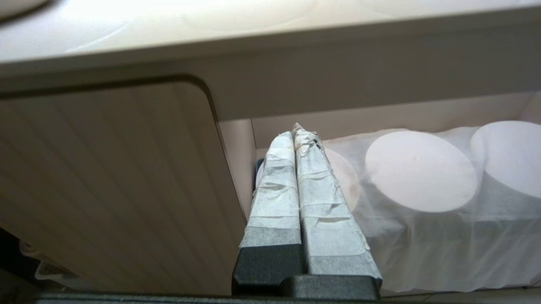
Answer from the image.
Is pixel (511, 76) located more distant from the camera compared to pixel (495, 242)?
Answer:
no
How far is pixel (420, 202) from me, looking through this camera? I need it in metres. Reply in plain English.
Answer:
Approximately 0.582 meters.
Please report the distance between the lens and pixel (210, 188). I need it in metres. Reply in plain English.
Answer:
About 0.392 meters from the camera.
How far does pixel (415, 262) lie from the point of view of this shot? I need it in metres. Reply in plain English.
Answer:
Close to 0.654 meters.
